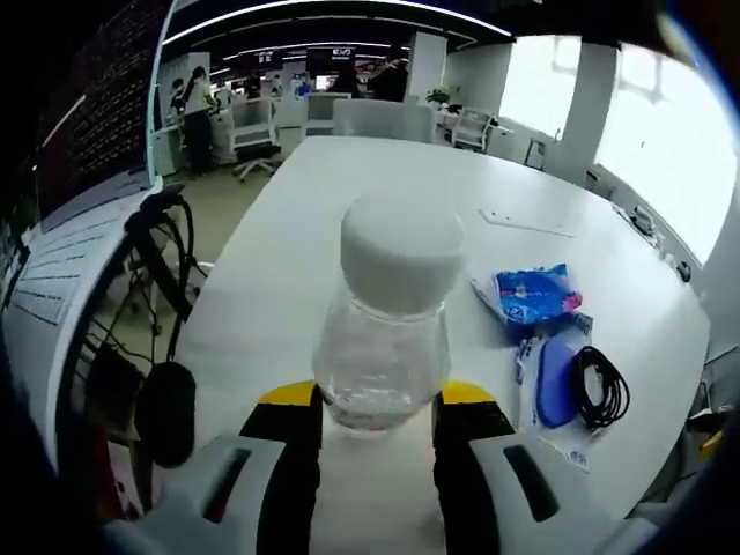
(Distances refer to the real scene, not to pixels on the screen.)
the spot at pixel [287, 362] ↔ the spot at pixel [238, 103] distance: 274 cm
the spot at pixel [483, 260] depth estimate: 34 cm
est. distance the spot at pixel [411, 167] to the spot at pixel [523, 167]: 68 cm
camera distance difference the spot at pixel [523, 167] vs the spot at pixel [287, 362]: 69 cm
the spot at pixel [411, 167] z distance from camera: 60 cm
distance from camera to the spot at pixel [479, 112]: 259 cm
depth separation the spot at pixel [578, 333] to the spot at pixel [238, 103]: 150 cm
